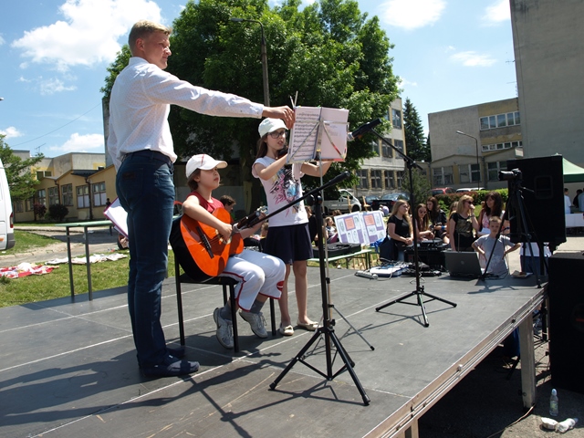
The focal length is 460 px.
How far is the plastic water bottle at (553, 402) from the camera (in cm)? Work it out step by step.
Opposite edges: (553, 388), (553, 417)
Actual size ≈ 22.2 cm
Size in pixels = 417 − 388 = 29 px
Distance from the camera = focal length × actual size / size in pixels = 460 × 22.2 / 29 = 352.1 cm
